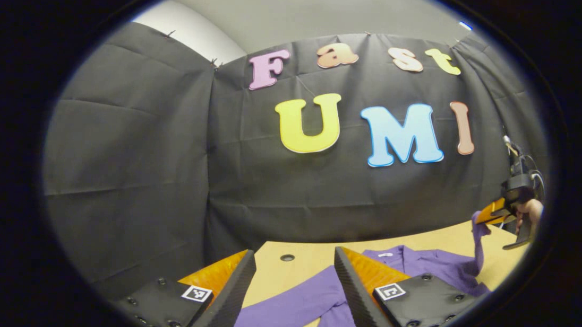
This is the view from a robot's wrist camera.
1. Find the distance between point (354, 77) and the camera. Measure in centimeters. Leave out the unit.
74.7
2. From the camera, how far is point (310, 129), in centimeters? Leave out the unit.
79.5
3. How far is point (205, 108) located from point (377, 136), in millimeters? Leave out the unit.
1104
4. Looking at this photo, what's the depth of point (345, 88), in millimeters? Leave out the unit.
760
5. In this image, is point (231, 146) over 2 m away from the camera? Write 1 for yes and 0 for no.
0
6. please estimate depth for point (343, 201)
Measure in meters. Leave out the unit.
0.675
